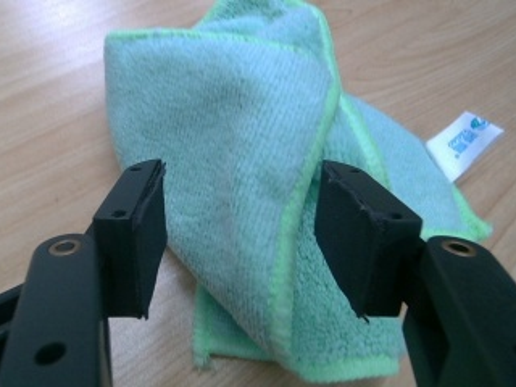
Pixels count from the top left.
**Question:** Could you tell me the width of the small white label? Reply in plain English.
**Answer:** Somewhere near 2.0 cm.

